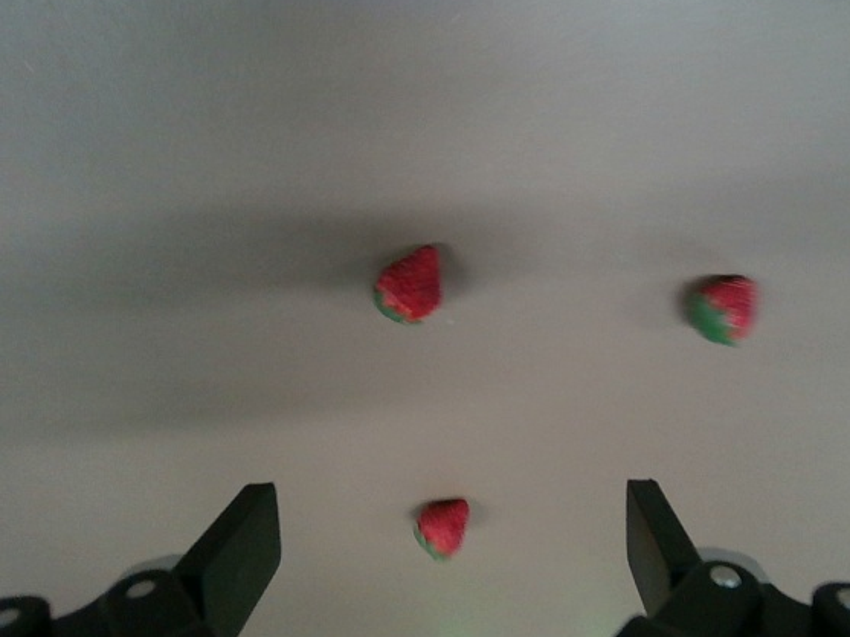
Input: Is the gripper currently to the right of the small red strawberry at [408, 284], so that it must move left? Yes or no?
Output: Yes.
